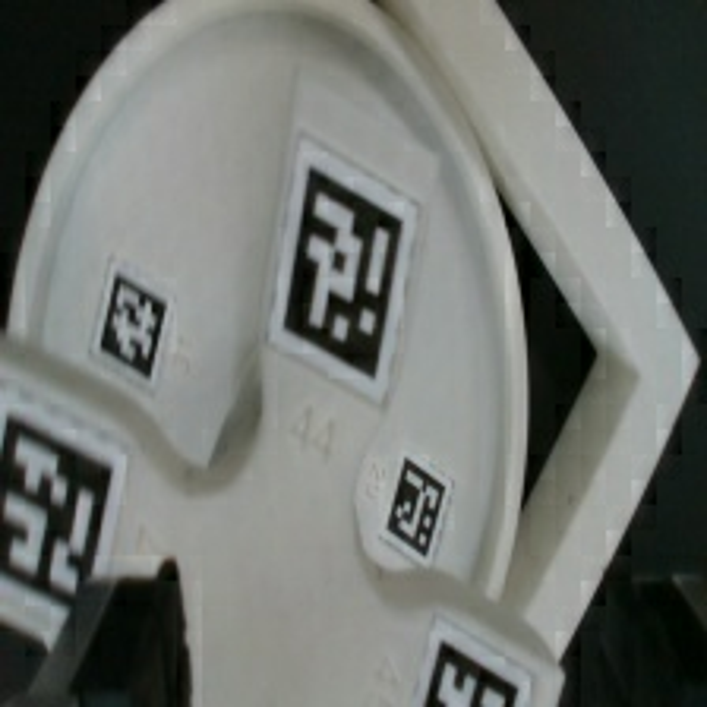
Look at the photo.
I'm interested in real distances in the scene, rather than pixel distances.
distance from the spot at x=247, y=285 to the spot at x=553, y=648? 15.1 cm
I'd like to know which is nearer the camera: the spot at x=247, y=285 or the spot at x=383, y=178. the spot at x=383, y=178
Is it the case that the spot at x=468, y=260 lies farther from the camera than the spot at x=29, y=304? yes
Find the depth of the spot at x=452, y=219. 21.0 cm
